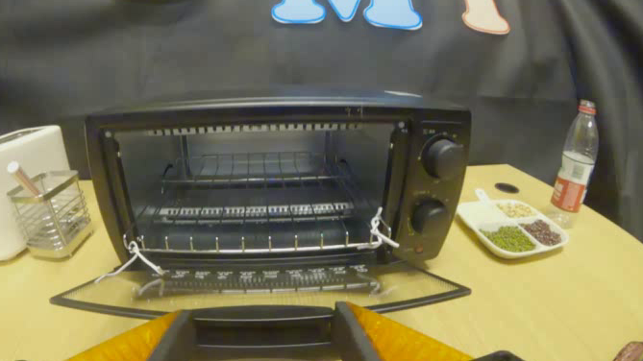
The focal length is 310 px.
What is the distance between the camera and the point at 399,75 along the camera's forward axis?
66.6 cm

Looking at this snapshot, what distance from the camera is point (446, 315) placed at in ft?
0.920

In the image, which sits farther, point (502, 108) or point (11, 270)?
point (502, 108)

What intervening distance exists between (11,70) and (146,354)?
2.696ft

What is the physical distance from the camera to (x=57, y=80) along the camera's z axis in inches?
18.26

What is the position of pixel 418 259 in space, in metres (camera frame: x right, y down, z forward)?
(0.118, 0.105, 0.342)

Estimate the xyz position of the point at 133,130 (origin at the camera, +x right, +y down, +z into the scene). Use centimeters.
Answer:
(-15.7, -4.9, 22.1)

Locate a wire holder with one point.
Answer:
[49,213]

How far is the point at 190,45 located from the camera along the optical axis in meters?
0.544

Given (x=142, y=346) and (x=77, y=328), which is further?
(x=77, y=328)

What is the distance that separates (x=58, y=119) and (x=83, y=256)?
43.0 cm

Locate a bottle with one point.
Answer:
[573,168]

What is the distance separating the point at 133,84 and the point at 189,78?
129mm

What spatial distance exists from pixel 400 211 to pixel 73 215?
430 millimetres

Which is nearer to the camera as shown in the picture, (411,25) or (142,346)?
(142,346)

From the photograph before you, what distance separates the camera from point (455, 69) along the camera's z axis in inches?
27.03

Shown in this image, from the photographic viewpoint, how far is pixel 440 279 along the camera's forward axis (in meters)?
0.329

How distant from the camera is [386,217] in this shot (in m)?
0.315

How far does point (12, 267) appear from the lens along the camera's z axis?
248 millimetres
